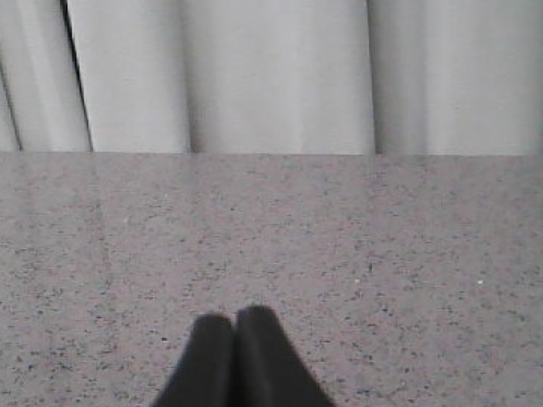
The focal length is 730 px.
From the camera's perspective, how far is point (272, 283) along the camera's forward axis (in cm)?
46.4

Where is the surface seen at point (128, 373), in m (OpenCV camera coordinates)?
(-0.076, 0.090, 0.391)

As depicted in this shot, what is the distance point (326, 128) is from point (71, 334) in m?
0.304

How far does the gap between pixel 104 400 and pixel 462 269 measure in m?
0.233

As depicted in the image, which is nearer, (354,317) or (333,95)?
(354,317)

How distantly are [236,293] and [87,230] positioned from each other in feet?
0.482

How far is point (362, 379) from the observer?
14.98 inches

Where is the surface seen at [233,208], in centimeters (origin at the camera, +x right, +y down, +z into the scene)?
(-2.9, 0.3, 56.3)

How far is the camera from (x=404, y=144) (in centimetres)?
65.3

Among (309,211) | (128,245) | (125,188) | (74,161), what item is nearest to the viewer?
(128,245)

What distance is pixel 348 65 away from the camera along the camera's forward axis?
0.614m

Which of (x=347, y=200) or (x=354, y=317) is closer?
(x=354, y=317)

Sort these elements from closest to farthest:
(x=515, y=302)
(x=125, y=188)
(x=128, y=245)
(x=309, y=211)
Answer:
(x=515, y=302), (x=128, y=245), (x=309, y=211), (x=125, y=188)

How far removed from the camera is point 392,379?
0.379m

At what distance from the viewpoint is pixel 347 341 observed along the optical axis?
0.409m

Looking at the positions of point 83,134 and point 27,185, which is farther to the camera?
point 83,134

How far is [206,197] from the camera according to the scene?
581 mm

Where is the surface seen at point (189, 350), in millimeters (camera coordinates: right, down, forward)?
(-11, 20, 99)

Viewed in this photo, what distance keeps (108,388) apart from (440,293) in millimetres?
200

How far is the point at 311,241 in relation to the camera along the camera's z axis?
0.511 metres

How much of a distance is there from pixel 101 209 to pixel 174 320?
170mm

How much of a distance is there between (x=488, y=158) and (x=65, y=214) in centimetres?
34.9

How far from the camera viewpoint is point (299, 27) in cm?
60.3
